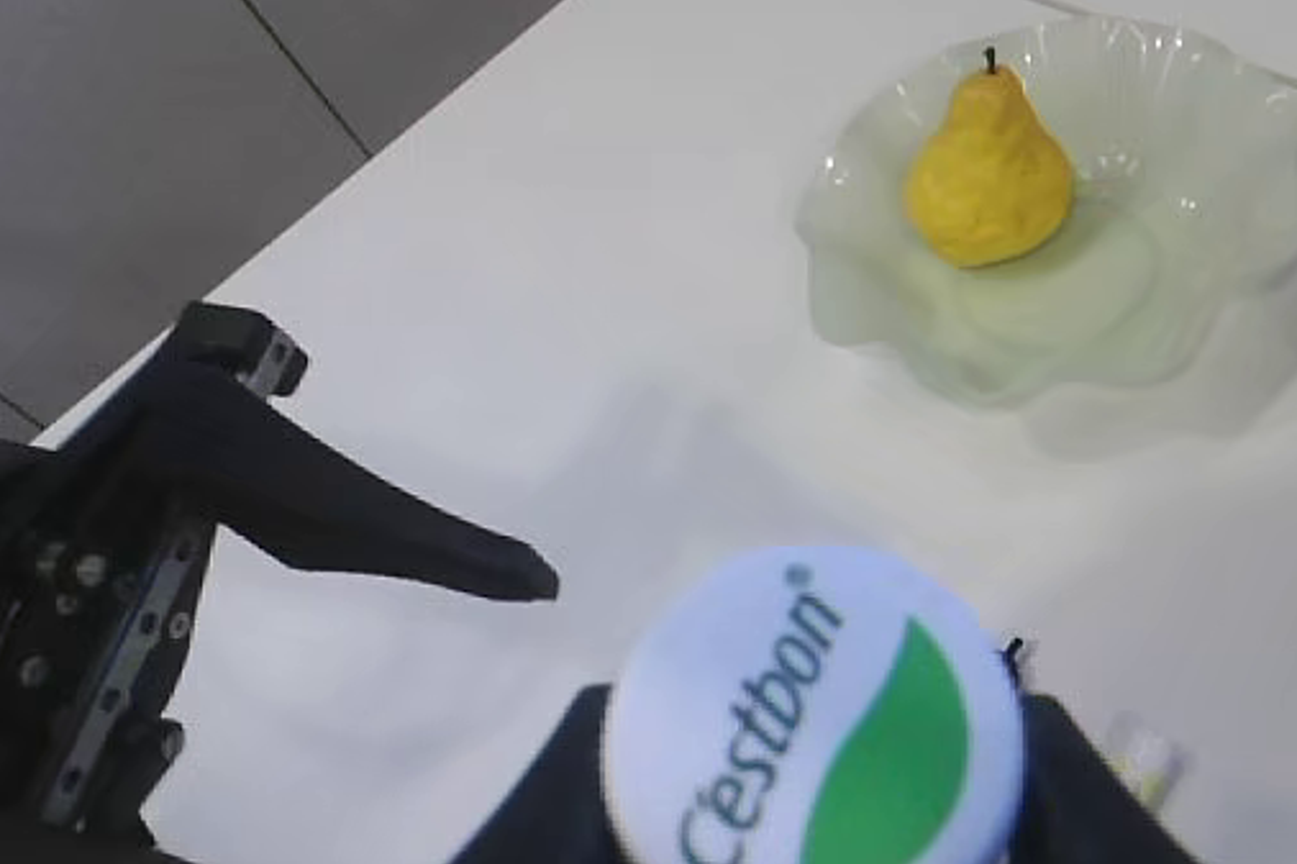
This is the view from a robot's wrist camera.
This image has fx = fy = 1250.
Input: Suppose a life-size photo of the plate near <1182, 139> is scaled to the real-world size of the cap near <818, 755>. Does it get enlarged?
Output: no
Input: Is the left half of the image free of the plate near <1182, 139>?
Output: yes
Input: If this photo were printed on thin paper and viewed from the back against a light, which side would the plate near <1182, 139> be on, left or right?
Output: left
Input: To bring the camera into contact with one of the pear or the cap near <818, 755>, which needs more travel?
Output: the pear
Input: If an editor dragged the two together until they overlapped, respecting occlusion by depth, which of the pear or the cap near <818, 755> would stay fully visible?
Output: the cap
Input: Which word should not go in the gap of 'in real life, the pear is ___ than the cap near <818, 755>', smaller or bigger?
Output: smaller
